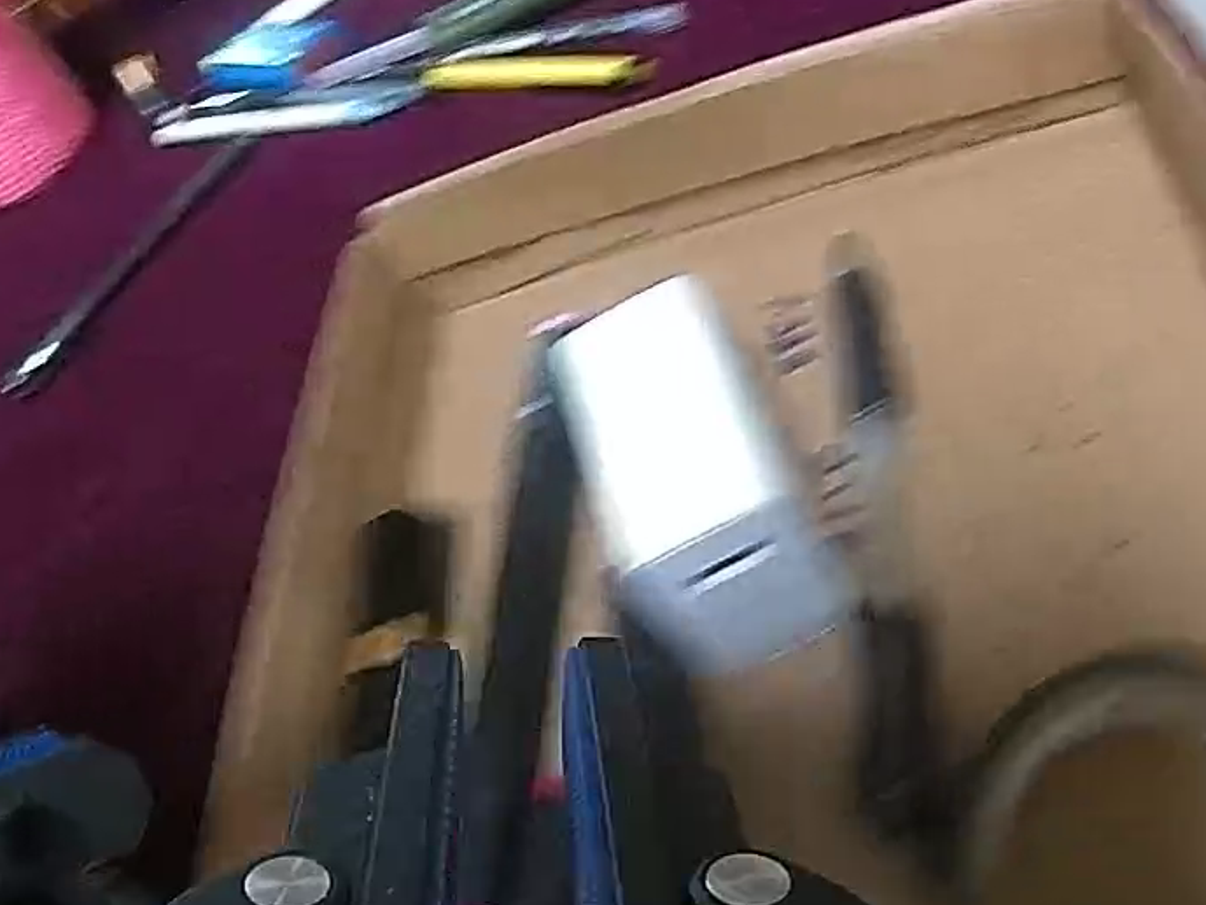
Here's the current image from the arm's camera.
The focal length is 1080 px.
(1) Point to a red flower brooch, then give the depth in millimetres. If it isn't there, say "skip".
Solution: skip
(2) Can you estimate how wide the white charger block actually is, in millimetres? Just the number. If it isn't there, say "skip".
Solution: 33
